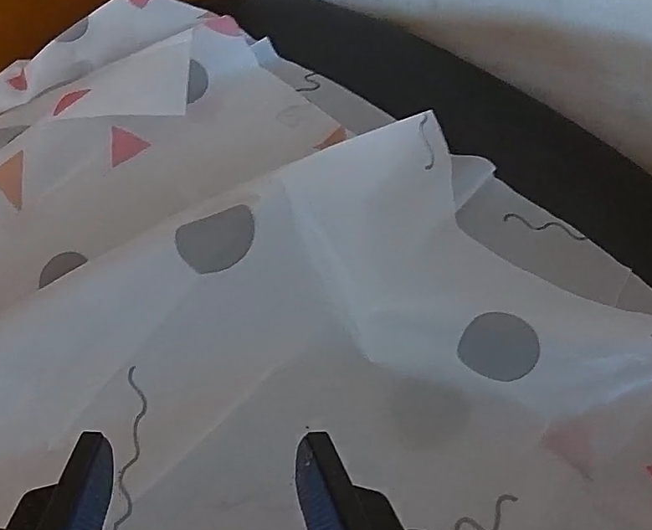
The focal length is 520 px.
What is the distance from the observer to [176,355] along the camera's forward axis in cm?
19.5

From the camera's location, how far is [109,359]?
19.1 centimetres

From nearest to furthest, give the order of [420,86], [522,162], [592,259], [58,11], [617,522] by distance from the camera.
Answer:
[617,522], [592,259], [522,162], [420,86], [58,11]

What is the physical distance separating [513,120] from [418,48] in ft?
0.30

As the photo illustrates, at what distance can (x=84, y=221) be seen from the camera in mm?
259

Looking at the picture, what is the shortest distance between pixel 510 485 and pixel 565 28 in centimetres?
26.1

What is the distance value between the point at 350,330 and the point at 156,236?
3.24 inches

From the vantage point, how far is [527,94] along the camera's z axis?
0.33 metres

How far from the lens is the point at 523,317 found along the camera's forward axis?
17.8 centimetres

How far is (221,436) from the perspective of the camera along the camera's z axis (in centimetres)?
19.3

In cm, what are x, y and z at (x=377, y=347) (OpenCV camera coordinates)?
(2.0, 3.1, 19.7)

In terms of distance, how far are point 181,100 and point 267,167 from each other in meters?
0.07

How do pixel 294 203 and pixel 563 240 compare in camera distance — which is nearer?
pixel 294 203

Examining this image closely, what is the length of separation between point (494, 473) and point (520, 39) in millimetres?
268

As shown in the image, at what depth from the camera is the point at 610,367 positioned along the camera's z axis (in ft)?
0.58

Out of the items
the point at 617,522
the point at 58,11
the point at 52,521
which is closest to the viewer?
the point at 52,521

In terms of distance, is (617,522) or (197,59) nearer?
(617,522)

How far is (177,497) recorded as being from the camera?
18.0 centimetres

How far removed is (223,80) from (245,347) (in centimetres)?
18.6

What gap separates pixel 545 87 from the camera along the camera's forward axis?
0.32 meters

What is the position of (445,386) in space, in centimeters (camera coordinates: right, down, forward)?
(4.8, 4.6, 19.6)

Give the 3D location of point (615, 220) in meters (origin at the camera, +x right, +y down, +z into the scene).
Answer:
(0.158, -0.026, 0.246)

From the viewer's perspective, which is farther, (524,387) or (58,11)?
(58,11)
